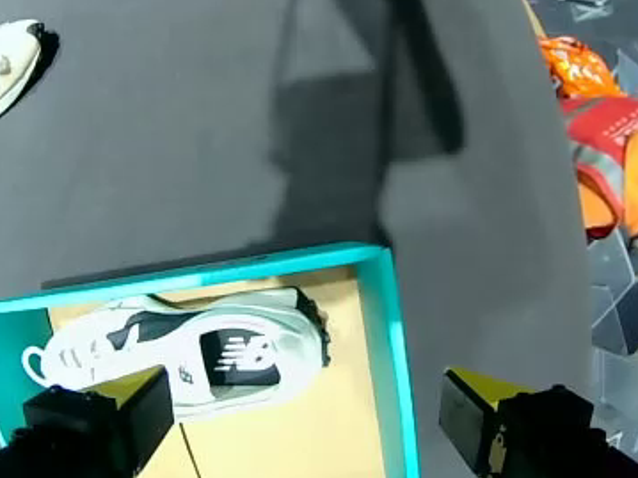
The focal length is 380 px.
What's the depth to point (247,253)? (in millimetres) 363
depth from camera for point (546,144)
(in millimetres) 370
Find the depth of point (372,462). (in millimetres) 360
